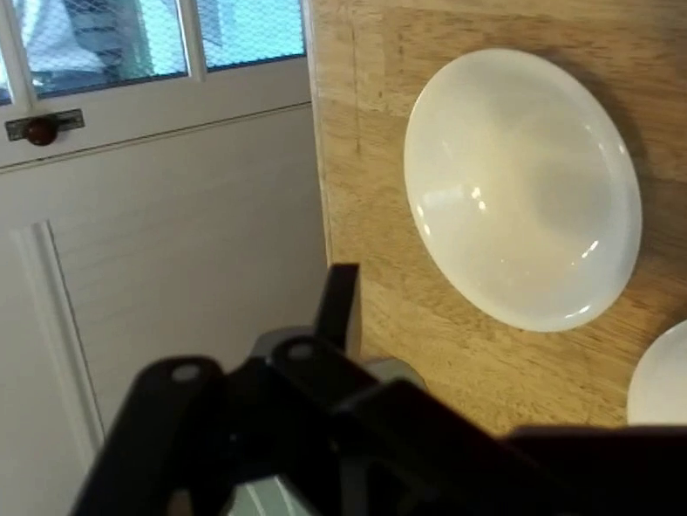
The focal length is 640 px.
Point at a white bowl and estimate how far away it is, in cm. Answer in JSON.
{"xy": [517, 161], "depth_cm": 31.9}
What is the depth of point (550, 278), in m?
0.307
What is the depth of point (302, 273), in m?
1.684
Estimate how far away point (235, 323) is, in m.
1.595
